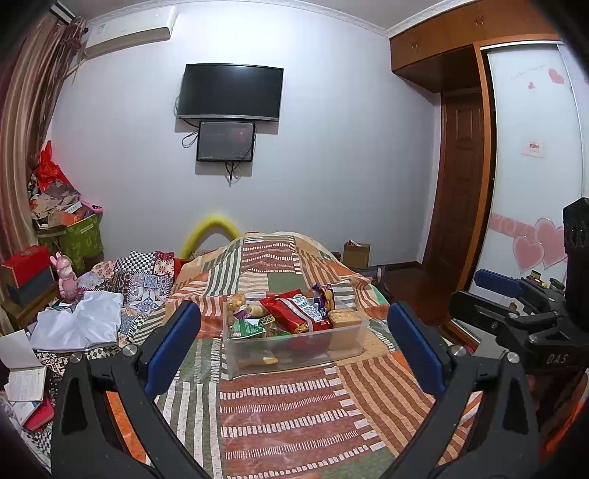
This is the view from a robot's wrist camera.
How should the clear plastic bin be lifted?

Grip it firmly by its rim and keep it level so the packets piled inside don't fall out.

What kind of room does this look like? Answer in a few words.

A bedroom in a home

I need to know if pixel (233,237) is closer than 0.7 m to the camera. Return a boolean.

False

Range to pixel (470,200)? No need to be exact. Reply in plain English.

Along the camera's viewing axis, pixel (470,200) is 1.6 m out.

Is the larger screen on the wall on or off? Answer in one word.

Off

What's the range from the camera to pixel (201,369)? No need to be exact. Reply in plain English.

Pixel (201,369) is at a depth of 0.3 m.

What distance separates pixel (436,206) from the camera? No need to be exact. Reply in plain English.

Along the camera's viewing axis, pixel (436,206) is 2.0 m out.

